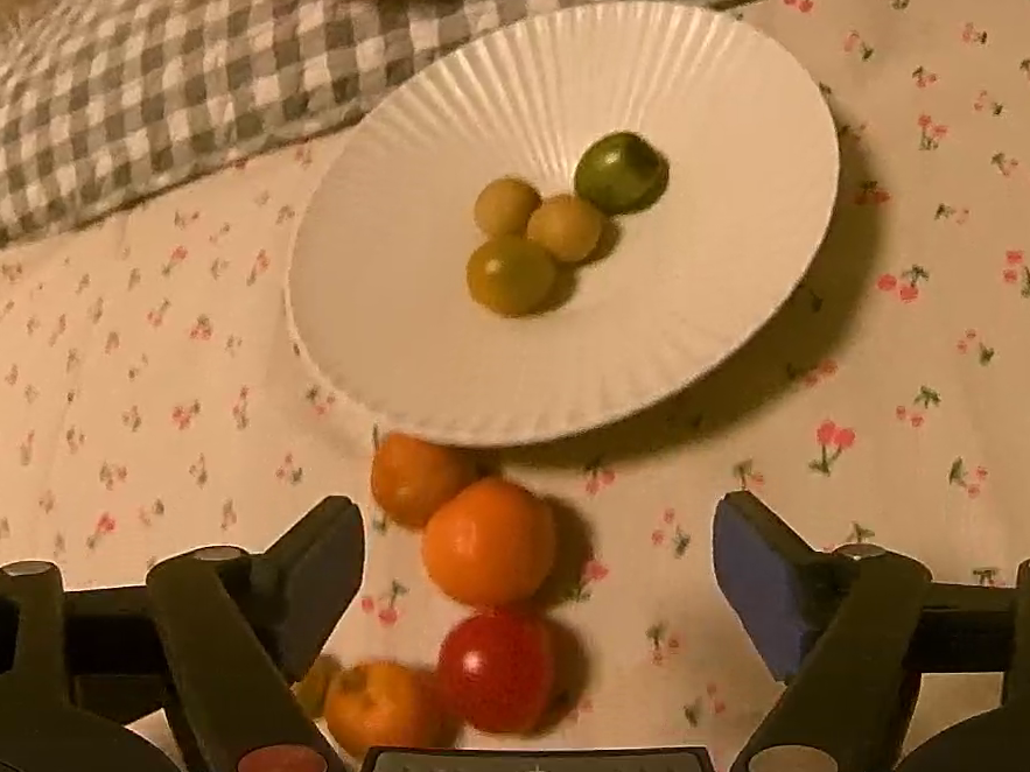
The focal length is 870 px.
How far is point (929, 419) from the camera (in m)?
0.253
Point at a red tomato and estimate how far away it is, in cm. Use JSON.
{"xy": [496, 668], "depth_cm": 22.8}
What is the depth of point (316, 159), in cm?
44.1
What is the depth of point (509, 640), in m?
0.231
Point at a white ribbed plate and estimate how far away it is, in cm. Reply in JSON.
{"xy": [386, 321], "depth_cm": 32.5}
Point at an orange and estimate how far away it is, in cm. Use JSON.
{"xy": [490, 542], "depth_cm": 24.8}
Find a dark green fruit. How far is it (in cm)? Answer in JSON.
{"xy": [619, 174], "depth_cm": 33.3}
